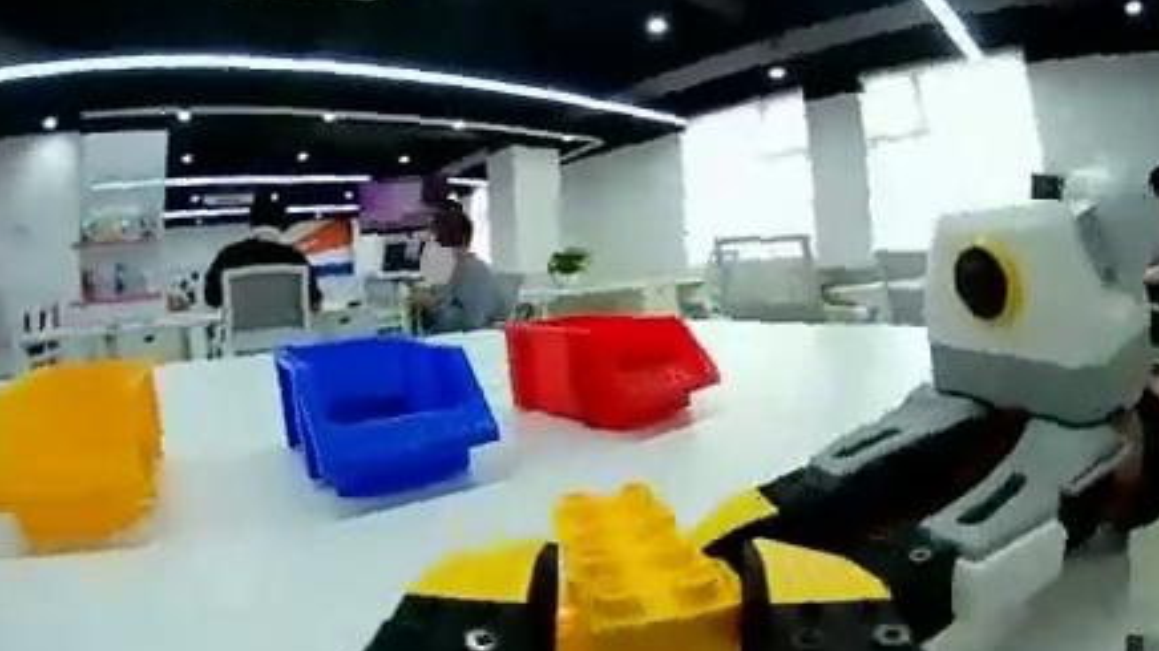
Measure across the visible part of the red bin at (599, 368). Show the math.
Real size ~ 18.3 cm
Edges: (511, 372), (716, 372)
Apparent size = 716 - 511 = 205 px
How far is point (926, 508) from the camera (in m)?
0.163
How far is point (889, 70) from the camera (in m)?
4.406
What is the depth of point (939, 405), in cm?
17.5
